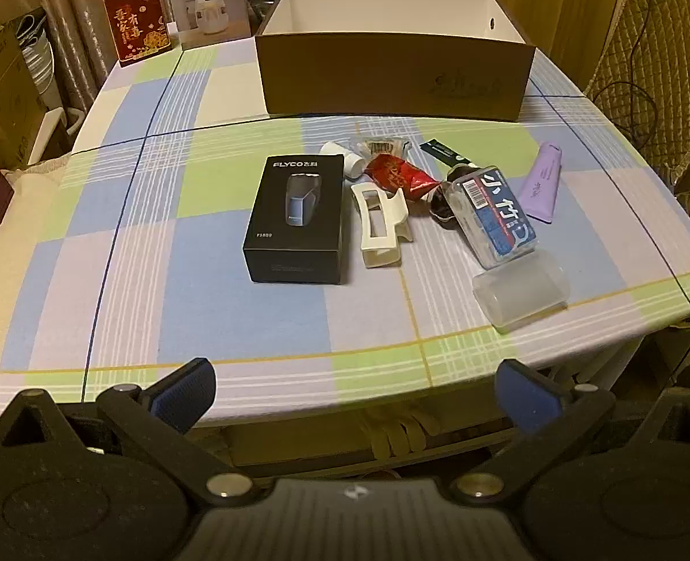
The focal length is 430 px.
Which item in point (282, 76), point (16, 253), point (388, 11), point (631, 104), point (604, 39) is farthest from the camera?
point (604, 39)

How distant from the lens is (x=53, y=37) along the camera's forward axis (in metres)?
1.21

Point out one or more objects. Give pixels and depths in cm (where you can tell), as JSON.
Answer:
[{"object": "clear plastic cup", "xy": [520, 290]}, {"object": "blue label", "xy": [496, 215], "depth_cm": 35.5}, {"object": "red packet", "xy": [400, 176], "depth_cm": 38.1}, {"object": "red card", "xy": [139, 19], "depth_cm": 58.5}, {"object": "black shaver box", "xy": [297, 220], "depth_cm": 35.7}, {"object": "open brown cardboard box", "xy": [393, 76], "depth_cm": 47.0}]

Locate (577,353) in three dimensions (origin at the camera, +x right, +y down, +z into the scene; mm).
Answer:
(197, 64, 323)

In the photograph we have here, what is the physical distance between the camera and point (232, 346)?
33.7 centimetres

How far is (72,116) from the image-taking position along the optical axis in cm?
148.3

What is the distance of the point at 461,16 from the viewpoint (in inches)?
23.59

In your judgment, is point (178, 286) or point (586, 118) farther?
point (586, 118)

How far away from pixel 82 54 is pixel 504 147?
1.72 m

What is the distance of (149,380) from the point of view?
0.32 meters

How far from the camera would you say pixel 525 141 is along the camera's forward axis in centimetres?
48.7

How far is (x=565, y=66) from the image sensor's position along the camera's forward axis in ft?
3.30

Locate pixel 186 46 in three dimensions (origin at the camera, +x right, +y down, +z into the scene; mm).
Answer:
(-294, -423, 661)

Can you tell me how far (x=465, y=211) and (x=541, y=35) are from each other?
35.47 inches

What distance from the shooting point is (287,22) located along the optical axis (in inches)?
23.25

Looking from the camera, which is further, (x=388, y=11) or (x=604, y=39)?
(x=604, y=39)

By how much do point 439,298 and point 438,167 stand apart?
175mm

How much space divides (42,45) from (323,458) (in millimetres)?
1655
